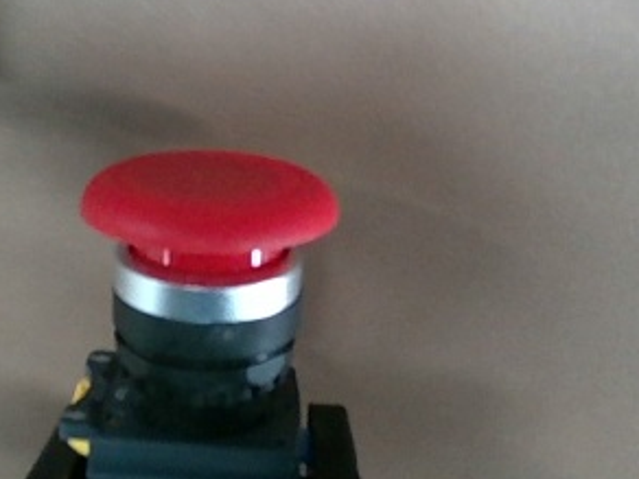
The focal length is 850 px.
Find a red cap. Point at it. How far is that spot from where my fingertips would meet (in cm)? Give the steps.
Where the fingertips would meet: pixel (210, 458), depth ≈ 16.4 cm
Red cap: pixel (208, 217), depth ≈ 11.8 cm
Forward = object depth − fingertip depth = 11.8 − 16.4 = -4.6 cm
Right of the fingertips ≈ 0.3 cm
Down from the fingertips ≈ -5.0 cm
Distance = √(forward² + right² + down²) = √((-4.6)² + 0.3² + (-5.0)²) = 6.8 cm
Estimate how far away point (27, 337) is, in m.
0.17
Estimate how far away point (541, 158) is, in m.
0.16
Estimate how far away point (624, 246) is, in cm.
15.8
